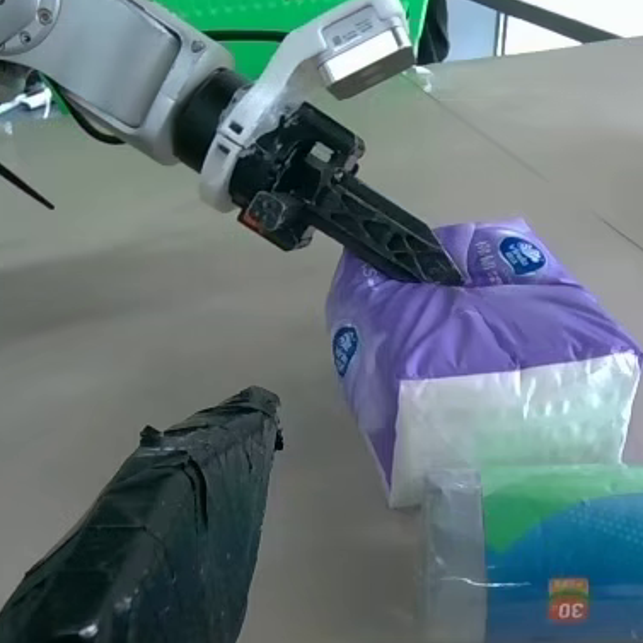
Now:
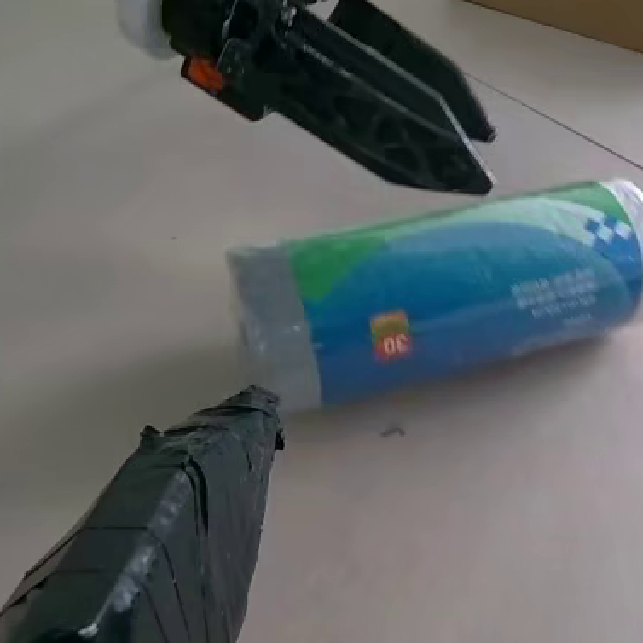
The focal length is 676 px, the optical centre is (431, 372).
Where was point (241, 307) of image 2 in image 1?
[427, 534]
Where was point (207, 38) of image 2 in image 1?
moved
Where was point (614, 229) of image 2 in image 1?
out of view
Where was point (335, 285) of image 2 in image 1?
[521, 535]
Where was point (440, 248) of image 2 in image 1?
[638, 516]
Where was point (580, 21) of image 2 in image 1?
out of view
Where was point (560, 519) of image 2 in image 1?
out of view
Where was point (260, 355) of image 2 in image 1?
[433, 587]
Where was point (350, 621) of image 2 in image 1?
out of view
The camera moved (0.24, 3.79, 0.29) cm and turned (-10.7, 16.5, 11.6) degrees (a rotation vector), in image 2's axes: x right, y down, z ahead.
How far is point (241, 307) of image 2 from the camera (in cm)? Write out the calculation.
Match in image 1: (427, 534)
Lens distortion: small
With the camera's turn undone = (427, 534) rotated by (10.7, -16.5, -11.6) degrees = (251, 426)
Shift in y = 426 - 307 = 119 px
Pixels from centre = 426 - 372 = 54 px
Depth = (focal length * move down - pixels from centre * move ahead) / shift = (676 * 3.79 - 54 * 0.29) / 119 = (2562.04 - 15.66) / 119 = 2546.38 / 119 = 21.4 cm
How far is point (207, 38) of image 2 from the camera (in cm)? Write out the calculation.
Match in image 1: it moved, so can't triangulate
Depth by eye ~ 19.0 cm
